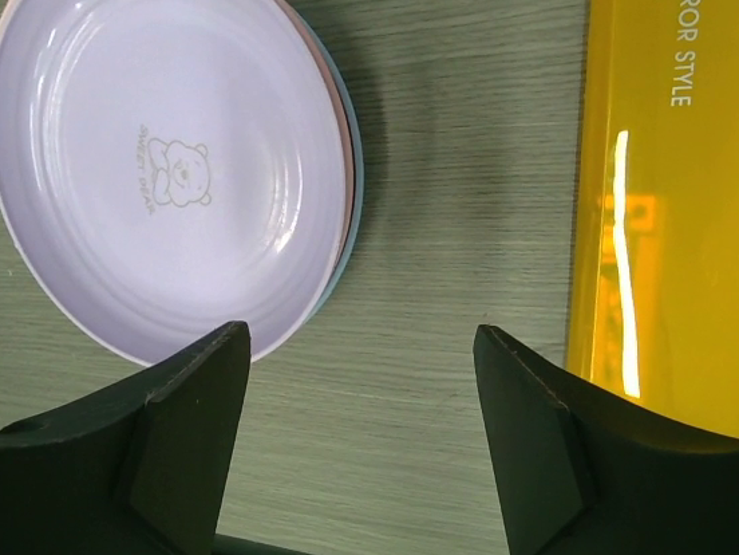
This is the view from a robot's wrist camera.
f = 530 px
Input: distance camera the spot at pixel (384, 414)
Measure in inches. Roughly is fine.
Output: The spot at pixel (384, 414) sits 11 inches from the camera.
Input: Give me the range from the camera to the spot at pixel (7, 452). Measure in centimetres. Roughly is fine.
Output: Relative to the camera, the spot at pixel (7, 452) sits at a depth of 5 centimetres.
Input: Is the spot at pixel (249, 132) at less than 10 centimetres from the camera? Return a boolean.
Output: false
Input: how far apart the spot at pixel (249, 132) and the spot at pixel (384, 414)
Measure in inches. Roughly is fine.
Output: The spot at pixel (249, 132) and the spot at pixel (384, 414) sit about 6 inches from each other.
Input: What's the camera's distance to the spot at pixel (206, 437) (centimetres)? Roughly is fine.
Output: In this image, the depth of the spot at pixel (206, 437) is roughly 11 centimetres.
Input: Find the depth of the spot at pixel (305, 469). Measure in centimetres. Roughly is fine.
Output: Relative to the camera, the spot at pixel (305, 469) sits at a depth of 31 centimetres.
